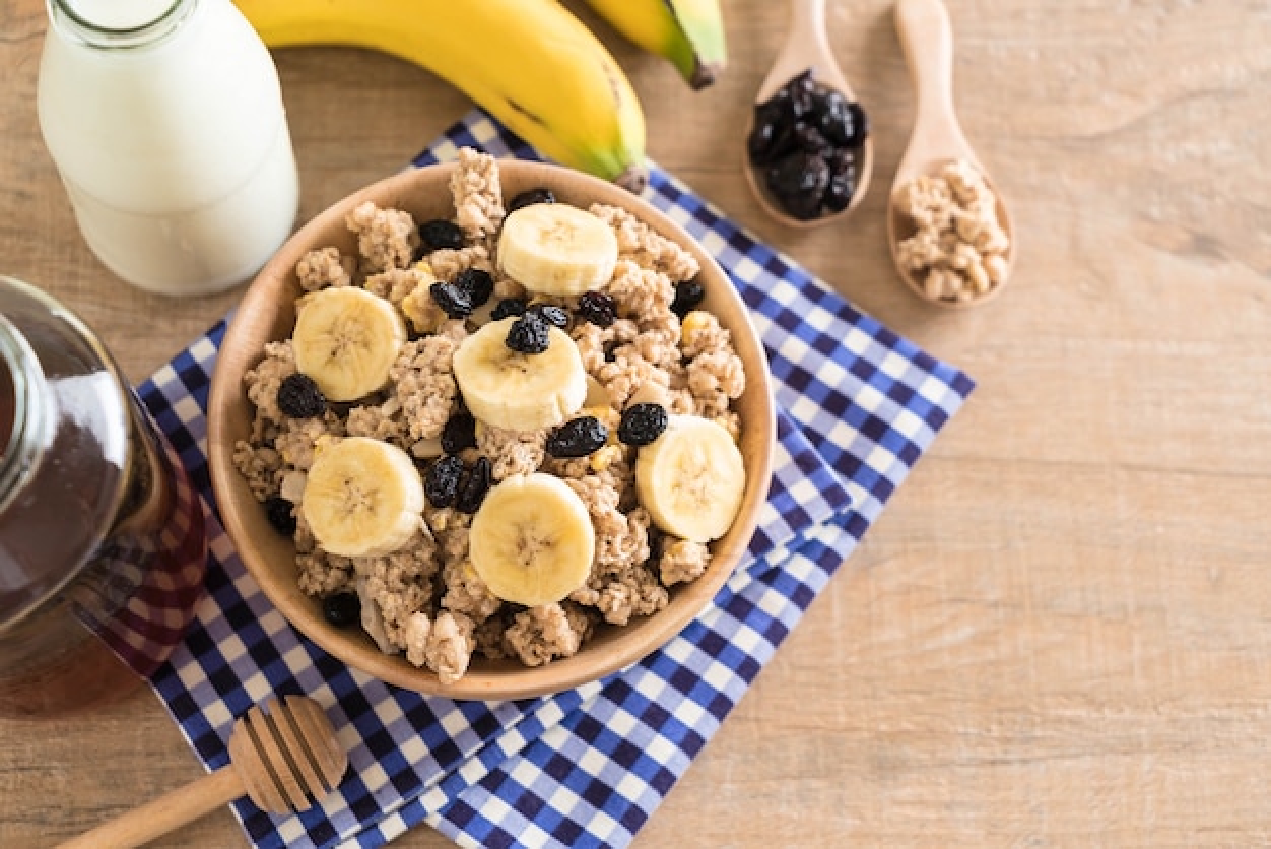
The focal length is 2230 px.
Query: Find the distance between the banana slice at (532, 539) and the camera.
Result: 560 mm.
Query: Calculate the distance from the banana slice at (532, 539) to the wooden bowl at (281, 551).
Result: 71 mm.
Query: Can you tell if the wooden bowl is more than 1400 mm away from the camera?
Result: No.
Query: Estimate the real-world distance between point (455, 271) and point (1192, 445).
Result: 233 mm.
